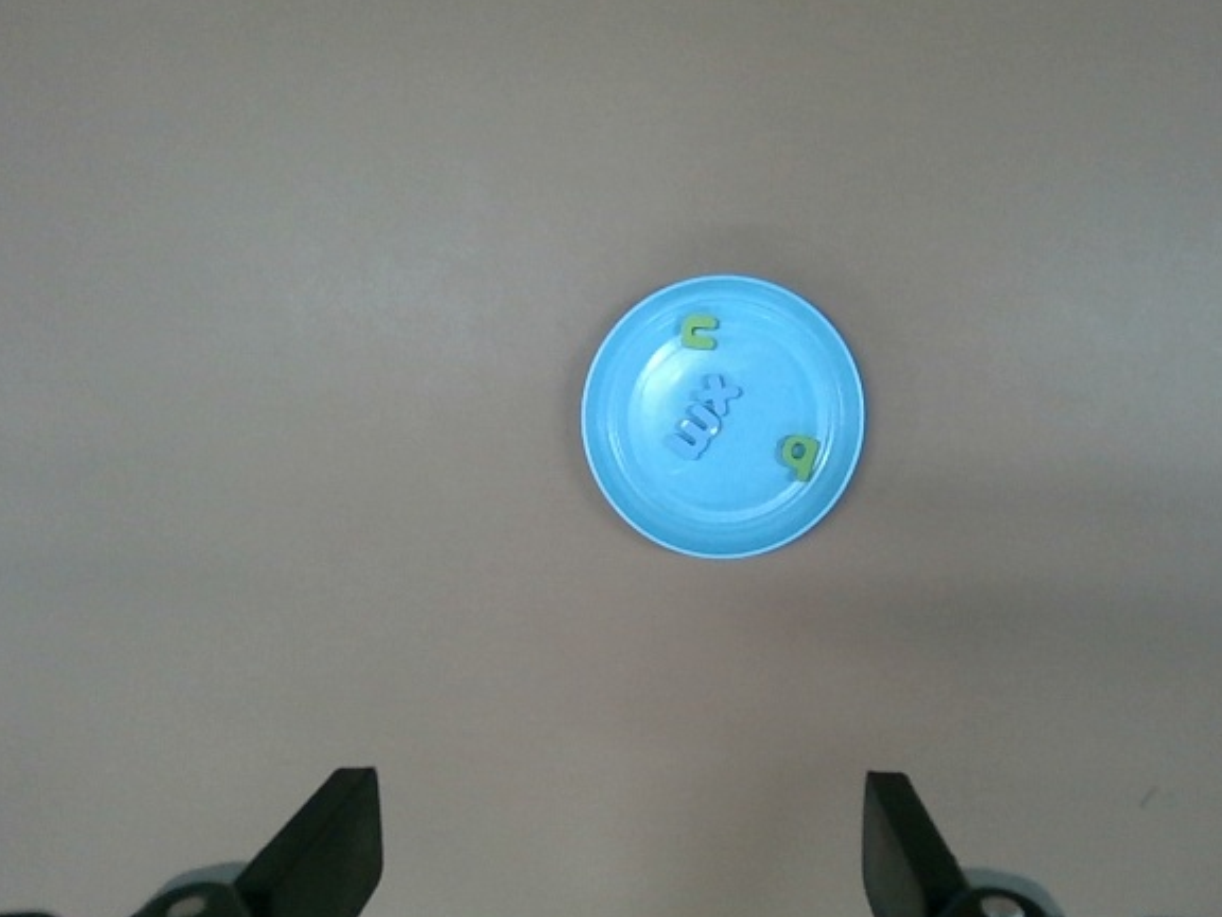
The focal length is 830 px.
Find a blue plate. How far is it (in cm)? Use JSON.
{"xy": [724, 398], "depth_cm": 59.5}
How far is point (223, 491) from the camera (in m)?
0.63
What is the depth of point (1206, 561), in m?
0.61
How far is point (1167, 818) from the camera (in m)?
0.64
